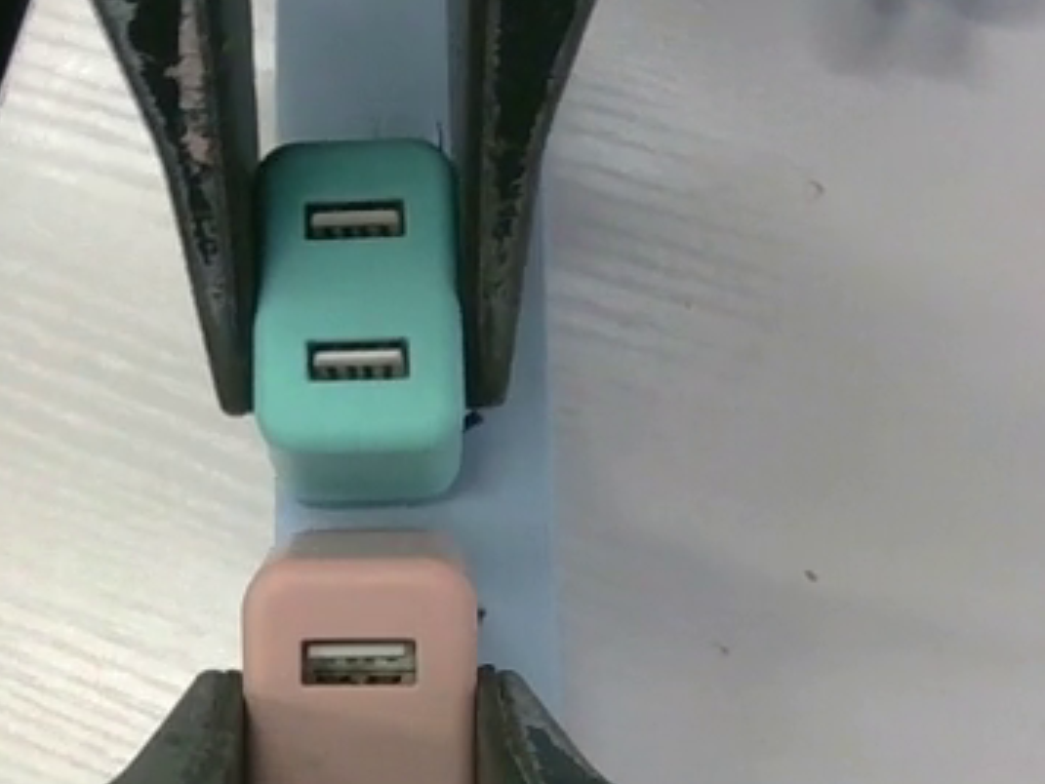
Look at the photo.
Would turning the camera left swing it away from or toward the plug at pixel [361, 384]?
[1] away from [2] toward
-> 2
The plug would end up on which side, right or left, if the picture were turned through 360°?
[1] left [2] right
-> 1
